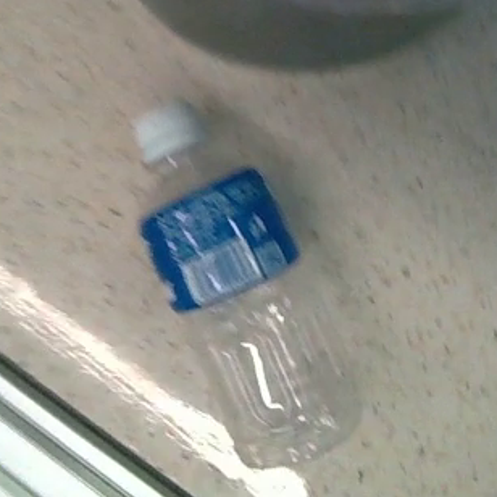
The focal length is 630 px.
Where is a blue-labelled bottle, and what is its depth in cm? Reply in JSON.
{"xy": [231, 263], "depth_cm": 25.7}
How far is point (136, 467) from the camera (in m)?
0.319
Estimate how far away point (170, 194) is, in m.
0.327
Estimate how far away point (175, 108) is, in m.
0.289
